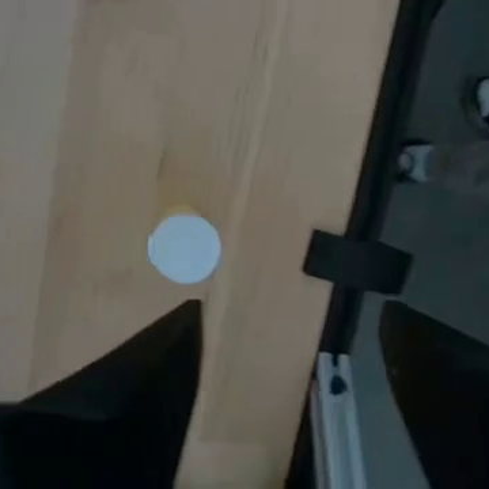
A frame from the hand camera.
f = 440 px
**Viewed from the camera, which direction does the white cap located at (184,250) move if it trades places with the black clamp: left or right?
a. right b. left**
a

**With the camera looking straight north, which compass direction, east or west, leads from the black clamp toward the white cap located at (184,250)?
a. east b. west**
b

